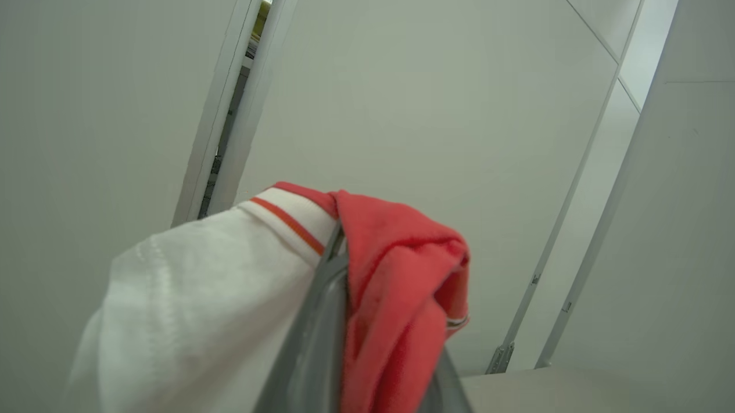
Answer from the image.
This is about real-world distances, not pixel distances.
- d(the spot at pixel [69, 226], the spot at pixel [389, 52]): 585 mm
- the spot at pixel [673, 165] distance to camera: 734 mm
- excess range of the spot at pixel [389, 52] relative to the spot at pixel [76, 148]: 189 mm
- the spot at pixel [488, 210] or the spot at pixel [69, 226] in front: the spot at pixel [69, 226]
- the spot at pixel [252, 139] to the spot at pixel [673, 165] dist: 1056 mm
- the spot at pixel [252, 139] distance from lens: 468 mm
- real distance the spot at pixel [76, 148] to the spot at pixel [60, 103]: 57 mm
